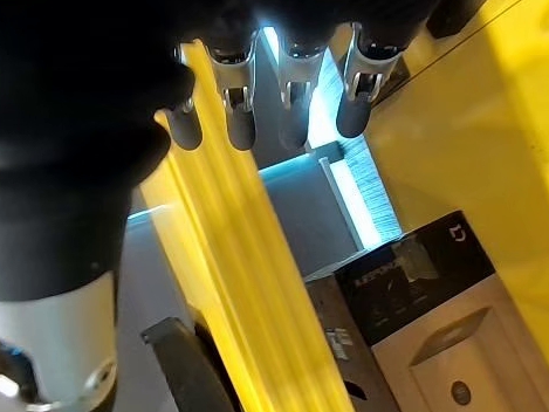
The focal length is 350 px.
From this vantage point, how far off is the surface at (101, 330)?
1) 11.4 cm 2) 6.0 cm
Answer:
1)
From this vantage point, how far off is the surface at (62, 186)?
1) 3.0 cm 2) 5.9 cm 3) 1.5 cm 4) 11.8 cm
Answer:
2)
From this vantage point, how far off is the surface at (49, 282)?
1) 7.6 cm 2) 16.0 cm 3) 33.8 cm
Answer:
1)
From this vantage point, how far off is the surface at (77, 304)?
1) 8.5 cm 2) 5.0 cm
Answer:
1)
